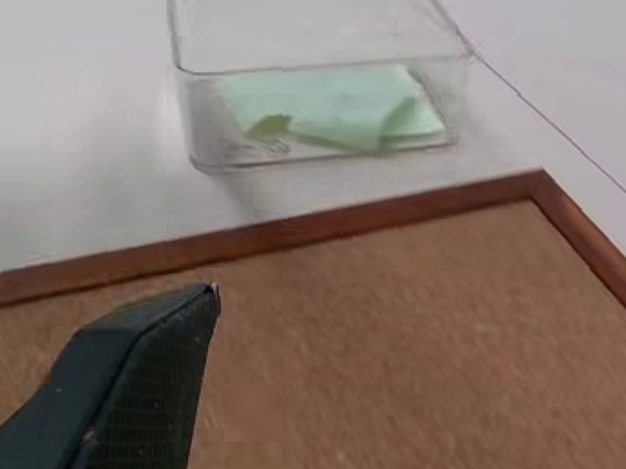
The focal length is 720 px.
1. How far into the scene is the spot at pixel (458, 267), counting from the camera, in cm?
29.6 cm
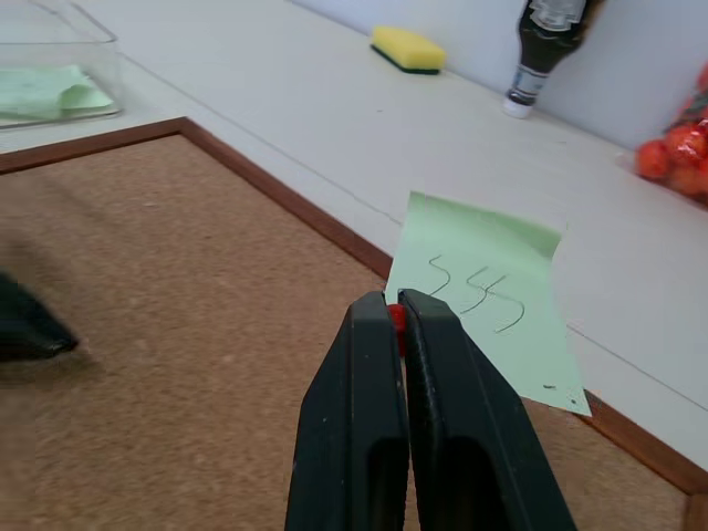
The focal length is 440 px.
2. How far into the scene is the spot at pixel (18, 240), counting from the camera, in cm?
20.9 cm
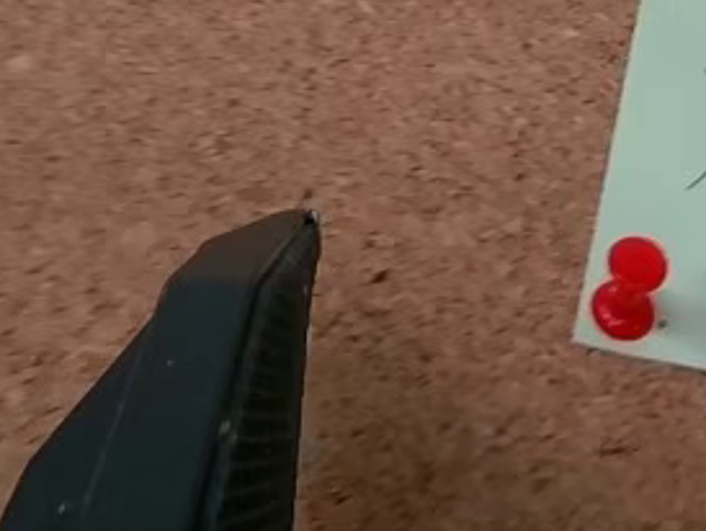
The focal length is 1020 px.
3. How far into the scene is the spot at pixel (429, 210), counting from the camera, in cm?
12.8 cm
